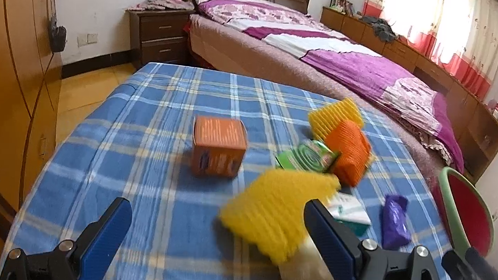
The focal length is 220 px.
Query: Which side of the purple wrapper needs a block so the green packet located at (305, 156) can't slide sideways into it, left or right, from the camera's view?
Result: left
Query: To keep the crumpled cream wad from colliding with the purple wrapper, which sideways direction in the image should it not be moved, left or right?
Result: right
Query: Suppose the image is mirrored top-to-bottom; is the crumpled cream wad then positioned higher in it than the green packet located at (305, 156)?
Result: yes
